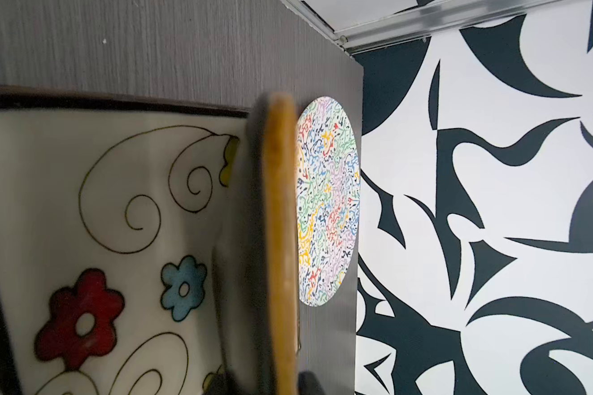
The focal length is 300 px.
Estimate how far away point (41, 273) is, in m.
0.111
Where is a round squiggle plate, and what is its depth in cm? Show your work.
Pixel: (327, 154)
Endpoints: (328, 97), (328, 300)
Apparent size = 300 - 97 = 203 px
Physical size ≈ 25.4 cm
Depth = focal length * physical size / apparent size = 300 * 25.4 / 203 = 37.5 cm
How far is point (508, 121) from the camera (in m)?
0.457
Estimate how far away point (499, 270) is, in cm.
49.2
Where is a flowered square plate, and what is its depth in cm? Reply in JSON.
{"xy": [85, 183], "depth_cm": 12.3}
